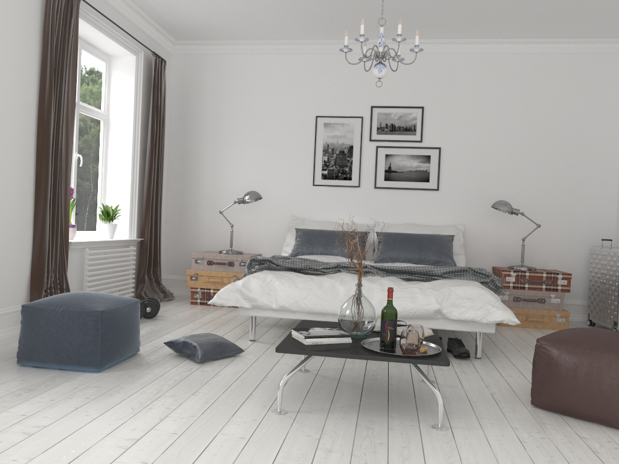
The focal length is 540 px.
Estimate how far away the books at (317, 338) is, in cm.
278.9
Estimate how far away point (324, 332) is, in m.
2.79
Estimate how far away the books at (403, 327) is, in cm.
308.3
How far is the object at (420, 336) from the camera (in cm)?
273.3
